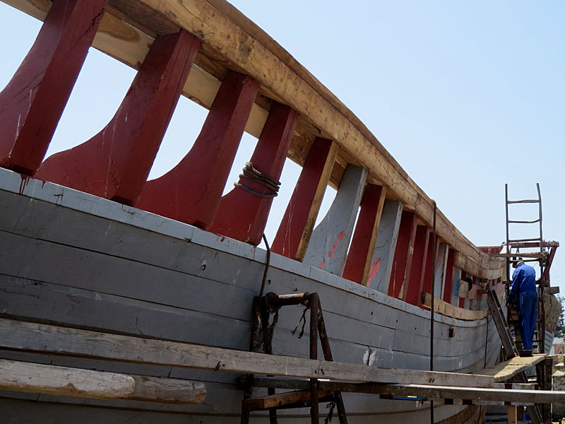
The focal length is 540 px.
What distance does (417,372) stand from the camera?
376cm

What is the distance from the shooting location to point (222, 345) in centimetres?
318

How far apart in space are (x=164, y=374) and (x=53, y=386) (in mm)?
1064

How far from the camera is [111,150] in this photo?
286cm

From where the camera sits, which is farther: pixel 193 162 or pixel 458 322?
pixel 458 322

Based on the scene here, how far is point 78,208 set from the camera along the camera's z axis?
96.2 inches

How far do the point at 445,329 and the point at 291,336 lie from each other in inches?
172

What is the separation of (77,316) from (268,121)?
6.60ft

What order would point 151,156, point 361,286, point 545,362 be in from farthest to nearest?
point 545,362 → point 361,286 → point 151,156

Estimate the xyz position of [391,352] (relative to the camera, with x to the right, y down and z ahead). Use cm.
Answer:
(108, 139, 532)

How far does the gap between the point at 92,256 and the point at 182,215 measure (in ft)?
2.38

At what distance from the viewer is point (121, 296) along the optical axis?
2.63 m

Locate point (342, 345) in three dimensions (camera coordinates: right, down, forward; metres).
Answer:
(0.48, 1.08, 4.36)

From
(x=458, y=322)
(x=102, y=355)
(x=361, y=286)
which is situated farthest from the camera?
(x=458, y=322)

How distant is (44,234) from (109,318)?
51 centimetres

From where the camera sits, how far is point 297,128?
4266mm

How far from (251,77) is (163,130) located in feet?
2.60

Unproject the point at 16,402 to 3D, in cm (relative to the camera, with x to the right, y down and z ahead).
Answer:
(-113, 81, 229)

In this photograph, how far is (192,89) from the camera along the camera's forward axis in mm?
3547

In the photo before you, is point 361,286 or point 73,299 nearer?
point 73,299

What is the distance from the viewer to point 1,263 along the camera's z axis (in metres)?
2.24

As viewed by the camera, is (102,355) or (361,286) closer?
(102,355)

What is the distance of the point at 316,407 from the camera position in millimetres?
3160
